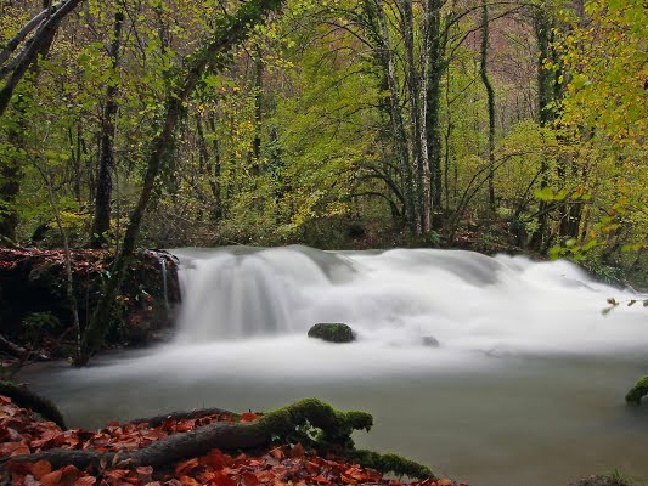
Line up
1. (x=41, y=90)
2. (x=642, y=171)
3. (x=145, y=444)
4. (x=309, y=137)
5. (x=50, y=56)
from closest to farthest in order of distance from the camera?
1. (x=145, y=444)
2. (x=642, y=171)
3. (x=41, y=90)
4. (x=50, y=56)
5. (x=309, y=137)

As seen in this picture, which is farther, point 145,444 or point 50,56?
point 50,56

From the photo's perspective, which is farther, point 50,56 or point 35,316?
point 50,56

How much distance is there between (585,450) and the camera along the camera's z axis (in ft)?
14.8

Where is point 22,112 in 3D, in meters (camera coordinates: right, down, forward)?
(-4.19, -1.86, 8.29)

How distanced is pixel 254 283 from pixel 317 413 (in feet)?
23.5

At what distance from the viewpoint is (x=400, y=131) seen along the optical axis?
1639 centimetres

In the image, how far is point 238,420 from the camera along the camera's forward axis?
3938 mm

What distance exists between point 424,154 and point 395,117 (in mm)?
1834

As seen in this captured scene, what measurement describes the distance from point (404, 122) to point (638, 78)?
41.4 ft

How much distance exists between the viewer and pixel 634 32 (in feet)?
15.5

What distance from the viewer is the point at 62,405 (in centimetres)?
650

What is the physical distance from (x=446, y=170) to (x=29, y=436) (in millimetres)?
17271

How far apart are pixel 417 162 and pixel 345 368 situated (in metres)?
8.88

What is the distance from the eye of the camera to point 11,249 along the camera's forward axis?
9.29 m

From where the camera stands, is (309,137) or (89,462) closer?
(89,462)

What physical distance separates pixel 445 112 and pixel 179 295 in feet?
44.0

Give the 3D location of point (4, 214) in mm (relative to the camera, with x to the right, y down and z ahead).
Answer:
(-5314, -478, 9931)

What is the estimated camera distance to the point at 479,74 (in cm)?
1944

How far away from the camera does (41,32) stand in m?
7.07

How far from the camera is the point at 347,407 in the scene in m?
6.20

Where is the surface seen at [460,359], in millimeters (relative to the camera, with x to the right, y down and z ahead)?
(2248, 1880, 8248)

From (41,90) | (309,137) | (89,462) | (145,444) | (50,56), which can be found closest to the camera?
(89,462)
